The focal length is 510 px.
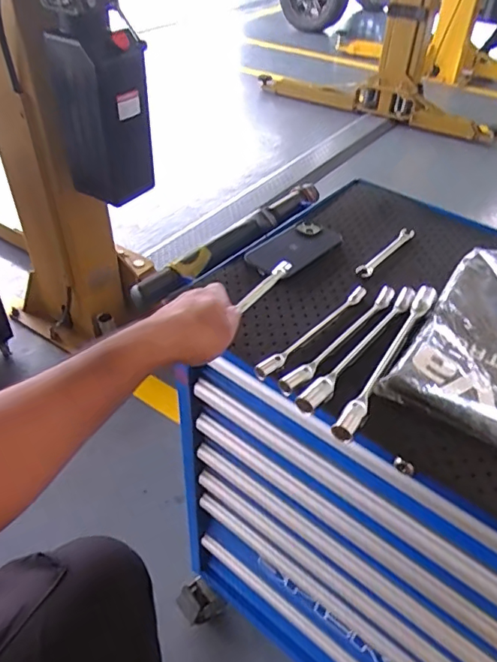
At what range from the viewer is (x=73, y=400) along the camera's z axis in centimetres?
40.6

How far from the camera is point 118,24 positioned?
1.234 metres

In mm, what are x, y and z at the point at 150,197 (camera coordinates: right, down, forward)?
(-494, -676, 2581)

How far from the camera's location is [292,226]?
2.559ft

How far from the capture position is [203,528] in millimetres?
1044

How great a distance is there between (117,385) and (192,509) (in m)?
0.673

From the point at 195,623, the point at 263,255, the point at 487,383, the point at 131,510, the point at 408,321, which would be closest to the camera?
the point at 487,383

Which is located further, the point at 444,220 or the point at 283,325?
the point at 444,220

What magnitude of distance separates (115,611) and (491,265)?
605 millimetres

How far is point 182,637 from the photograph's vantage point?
1.221m

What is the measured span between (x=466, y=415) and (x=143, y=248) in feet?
7.731

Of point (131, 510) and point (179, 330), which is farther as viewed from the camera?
point (131, 510)

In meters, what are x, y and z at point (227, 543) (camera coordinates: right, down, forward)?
(-0.040, 0.417, 1.003)

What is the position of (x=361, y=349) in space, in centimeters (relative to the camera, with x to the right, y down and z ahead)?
(12.9, 2.1, 58.2)

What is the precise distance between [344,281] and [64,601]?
0.489m

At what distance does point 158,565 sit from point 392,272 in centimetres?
116.4

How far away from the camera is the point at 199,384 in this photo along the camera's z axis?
73.1 centimetres

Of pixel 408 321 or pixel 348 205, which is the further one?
pixel 348 205

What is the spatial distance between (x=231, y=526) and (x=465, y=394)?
554mm

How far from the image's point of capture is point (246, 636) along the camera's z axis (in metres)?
1.227

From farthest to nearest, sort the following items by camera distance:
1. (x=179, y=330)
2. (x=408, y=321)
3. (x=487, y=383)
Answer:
(x=408, y=321), (x=487, y=383), (x=179, y=330)

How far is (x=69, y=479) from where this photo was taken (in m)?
1.567

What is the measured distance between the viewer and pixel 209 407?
0.756 meters
